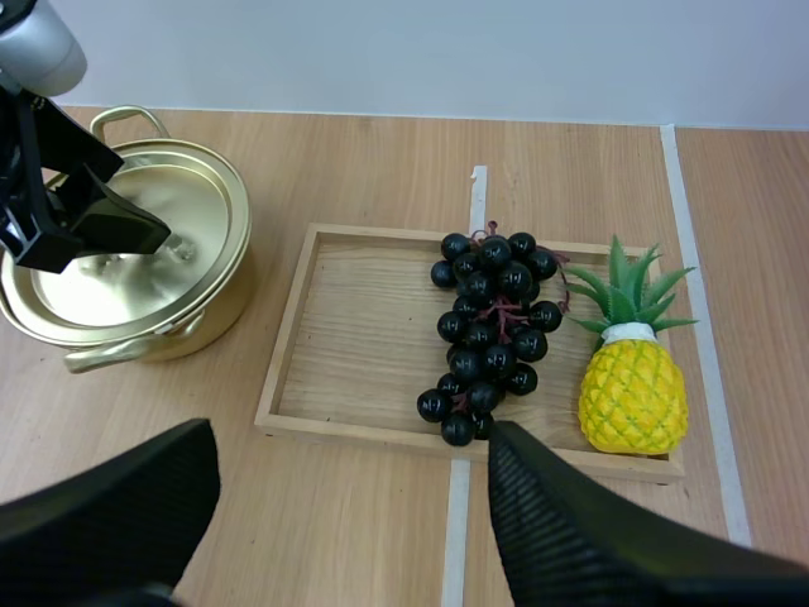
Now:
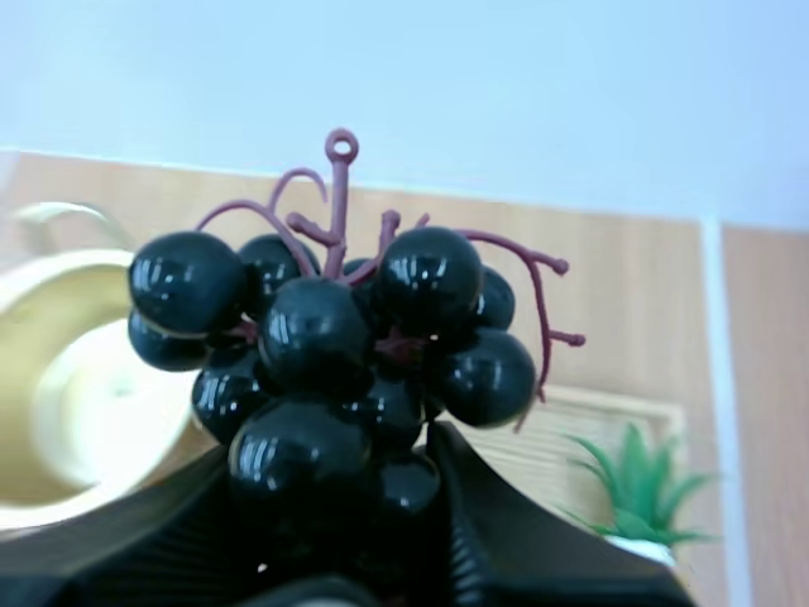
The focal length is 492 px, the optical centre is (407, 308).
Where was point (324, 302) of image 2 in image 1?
moved
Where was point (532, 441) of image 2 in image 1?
hidden
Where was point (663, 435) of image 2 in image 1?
hidden
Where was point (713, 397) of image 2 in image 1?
[680, 248]
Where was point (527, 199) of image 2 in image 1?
[512, 112]
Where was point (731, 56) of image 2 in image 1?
out of view
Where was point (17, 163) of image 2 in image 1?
hidden
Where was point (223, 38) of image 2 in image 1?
out of view
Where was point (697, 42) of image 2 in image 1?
out of view
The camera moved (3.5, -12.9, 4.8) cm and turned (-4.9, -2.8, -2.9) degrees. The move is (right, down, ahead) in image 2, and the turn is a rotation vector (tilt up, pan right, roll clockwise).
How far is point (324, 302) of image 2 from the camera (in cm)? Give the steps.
Match in image 1: it moved, so can't triangulate
Depth by eye ≈ 9.4 cm
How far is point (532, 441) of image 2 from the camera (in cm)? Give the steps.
Match in image 1: hidden, so can't triangulate
Depth by eye ≈ 31.6 cm
